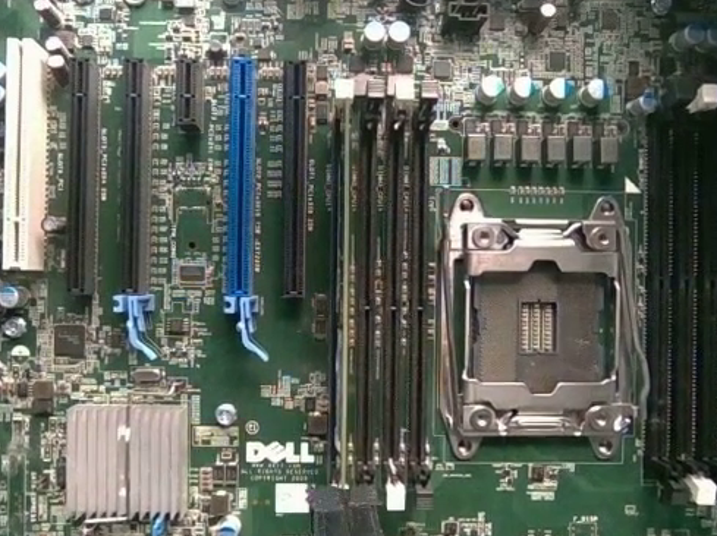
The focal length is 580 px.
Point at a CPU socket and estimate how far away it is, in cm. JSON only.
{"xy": [537, 314], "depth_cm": 22.6}
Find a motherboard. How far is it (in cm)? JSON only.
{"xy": [390, 226], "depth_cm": 22.6}
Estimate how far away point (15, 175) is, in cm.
21.2
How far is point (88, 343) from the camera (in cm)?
22.6
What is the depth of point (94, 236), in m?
0.224
